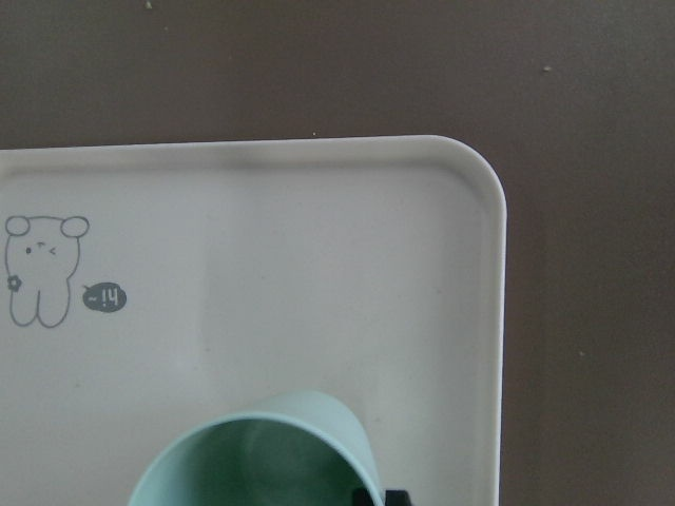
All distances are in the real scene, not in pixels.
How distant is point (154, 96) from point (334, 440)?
7.96 inches

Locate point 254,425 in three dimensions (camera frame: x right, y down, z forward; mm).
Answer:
(-38, 79, 221)

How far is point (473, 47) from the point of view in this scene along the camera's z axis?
0.221 m

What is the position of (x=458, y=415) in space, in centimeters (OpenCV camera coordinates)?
(5.1, 7.0, 20.8)

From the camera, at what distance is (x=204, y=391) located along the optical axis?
0.243 meters

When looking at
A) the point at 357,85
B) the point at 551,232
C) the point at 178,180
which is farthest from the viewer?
the point at 178,180

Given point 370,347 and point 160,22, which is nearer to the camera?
point 370,347

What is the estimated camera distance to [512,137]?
21.3cm

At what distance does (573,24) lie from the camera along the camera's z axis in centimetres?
21.0

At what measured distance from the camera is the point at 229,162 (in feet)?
0.815

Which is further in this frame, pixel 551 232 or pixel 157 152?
pixel 157 152

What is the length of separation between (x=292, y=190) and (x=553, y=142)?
119 millimetres

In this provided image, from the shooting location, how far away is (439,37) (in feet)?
0.741

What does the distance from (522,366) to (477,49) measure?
0.142 m

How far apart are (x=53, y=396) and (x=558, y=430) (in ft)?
0.840

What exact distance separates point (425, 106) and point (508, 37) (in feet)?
0.153

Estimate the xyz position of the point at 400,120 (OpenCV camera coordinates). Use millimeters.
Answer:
(29, -61, 228)

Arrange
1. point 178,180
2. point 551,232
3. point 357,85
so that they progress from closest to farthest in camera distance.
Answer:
point 551,232 < point 357,85 < point 178,180

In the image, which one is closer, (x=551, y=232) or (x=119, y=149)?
(x=551, y=232)

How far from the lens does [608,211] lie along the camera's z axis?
0.657ft

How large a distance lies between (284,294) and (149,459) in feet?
0.365

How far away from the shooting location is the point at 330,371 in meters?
0.225

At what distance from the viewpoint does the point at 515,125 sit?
0.700 feet
